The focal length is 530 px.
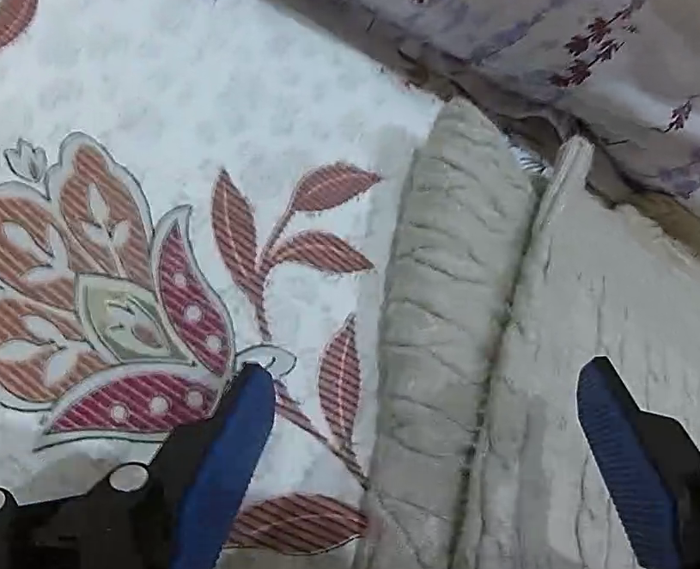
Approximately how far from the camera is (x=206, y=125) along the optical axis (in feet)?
0.48

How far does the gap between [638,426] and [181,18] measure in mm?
174

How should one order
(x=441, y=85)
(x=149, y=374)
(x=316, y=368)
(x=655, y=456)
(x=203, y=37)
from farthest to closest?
(x=441, y=85), (x=203, y=37), (x=316, y=368), (x=149, y=374), (x=655, y=456)

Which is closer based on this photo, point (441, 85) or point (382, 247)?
point (382, 247)

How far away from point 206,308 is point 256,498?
4.6 centimetres

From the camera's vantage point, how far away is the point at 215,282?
130 millimetres

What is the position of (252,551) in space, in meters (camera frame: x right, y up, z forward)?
(-0.023, -0.060, 0.108)

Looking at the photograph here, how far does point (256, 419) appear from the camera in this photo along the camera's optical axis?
105mm

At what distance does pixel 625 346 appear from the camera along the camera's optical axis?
187 mm

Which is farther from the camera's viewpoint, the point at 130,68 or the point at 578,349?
the point at 578,349

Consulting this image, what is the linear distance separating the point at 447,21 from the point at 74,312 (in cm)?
15.7

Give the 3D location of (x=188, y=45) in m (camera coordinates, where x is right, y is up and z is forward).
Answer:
(-0.054, 0.074, 0.153)

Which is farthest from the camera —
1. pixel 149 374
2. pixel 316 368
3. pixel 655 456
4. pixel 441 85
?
pixel 441 85

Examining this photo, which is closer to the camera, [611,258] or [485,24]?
[485,24]

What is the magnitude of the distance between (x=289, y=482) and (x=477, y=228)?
88 millimetres

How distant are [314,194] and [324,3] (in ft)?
0.30

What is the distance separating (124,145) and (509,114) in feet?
0.53

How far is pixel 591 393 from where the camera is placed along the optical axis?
0.11 metres

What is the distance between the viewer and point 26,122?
0.383ft

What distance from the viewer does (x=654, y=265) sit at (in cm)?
22.8

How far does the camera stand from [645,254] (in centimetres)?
22.6

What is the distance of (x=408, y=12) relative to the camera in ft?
0.58

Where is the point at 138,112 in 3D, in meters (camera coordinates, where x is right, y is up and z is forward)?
(-0.061, 0.046, 0.136)
